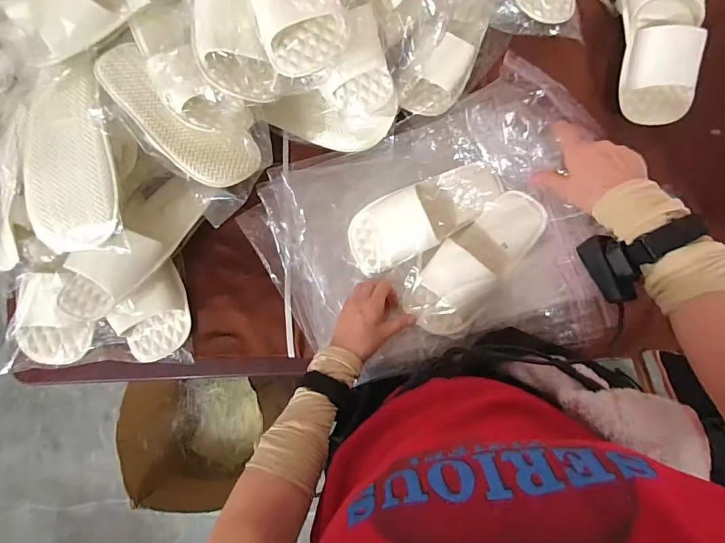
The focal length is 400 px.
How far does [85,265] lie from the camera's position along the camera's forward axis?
0.532 metres

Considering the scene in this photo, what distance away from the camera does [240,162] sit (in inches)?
20.34

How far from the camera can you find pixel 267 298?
0.604m

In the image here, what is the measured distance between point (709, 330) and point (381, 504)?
31.6cm

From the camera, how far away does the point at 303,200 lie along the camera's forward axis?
0.574 metres

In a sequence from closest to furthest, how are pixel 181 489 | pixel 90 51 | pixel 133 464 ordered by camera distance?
pixel 90 51 < pixel 133 464 < pixel 181 489

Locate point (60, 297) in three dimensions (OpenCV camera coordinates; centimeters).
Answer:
(-41.9, 3.6, 55.5)

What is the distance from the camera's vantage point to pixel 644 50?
1.818ft

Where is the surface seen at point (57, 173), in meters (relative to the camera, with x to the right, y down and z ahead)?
(-0.391, -0.125, 0.513)

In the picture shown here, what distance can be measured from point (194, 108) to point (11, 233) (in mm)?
289

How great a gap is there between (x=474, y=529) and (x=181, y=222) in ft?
1.775

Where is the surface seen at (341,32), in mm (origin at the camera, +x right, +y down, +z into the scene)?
(-23, -265, 443)

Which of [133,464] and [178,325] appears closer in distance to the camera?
[178,325]

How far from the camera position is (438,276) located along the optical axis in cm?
54.6

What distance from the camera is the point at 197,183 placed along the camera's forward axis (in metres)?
0.511

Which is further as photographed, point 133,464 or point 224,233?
point 133,464

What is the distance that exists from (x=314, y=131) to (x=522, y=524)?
21.31 inches

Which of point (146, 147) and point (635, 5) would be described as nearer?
point (146, 147)

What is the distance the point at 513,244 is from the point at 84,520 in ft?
5.604

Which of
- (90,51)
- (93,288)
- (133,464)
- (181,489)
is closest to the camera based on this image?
(90,51)

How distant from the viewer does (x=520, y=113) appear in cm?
53.3

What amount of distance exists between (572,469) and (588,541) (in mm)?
45

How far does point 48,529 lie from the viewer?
1.376m
